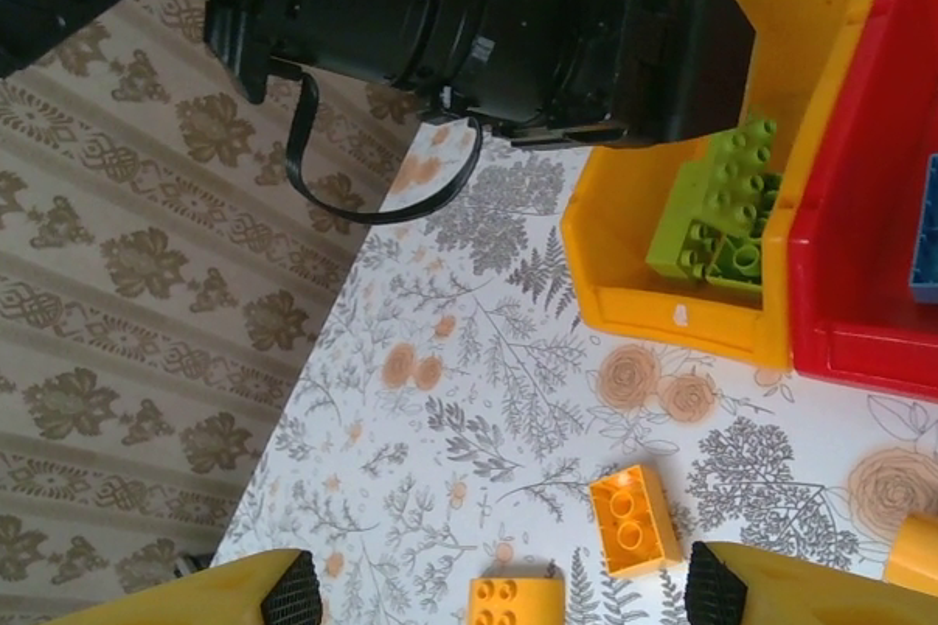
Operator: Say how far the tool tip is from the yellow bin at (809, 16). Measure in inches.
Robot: 12.4 inches
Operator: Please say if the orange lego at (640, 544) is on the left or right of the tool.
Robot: right
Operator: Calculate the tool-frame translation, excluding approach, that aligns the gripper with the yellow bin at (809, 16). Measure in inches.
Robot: 6.0 inches to the right; 3.6 inches up
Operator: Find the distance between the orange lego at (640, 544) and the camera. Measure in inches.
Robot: 11.5 inches
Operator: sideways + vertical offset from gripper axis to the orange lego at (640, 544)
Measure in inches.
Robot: 2.8 inches to the right; 5.5 inches down
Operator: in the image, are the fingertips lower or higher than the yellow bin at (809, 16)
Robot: lower
